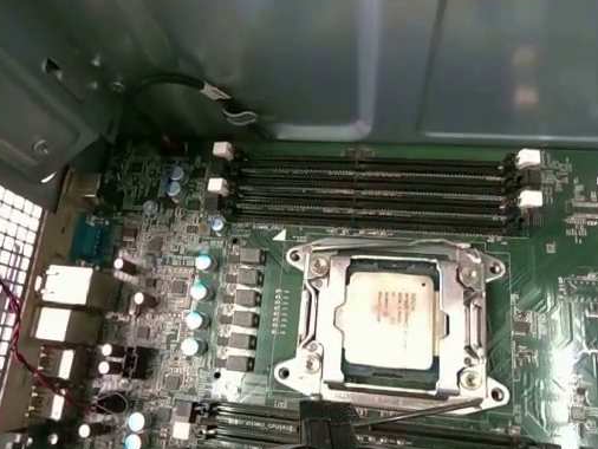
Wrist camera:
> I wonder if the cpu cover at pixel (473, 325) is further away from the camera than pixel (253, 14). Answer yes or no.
Yes.
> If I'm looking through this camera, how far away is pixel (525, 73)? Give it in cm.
Around 18.3 centimeters.
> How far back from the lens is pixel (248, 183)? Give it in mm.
Around 245 millimeters.
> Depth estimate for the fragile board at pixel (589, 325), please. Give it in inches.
Around 8.1 inches.
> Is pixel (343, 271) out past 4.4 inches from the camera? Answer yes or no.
Yes.
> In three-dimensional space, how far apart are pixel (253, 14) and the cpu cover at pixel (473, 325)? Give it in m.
Around 0.158 meters.
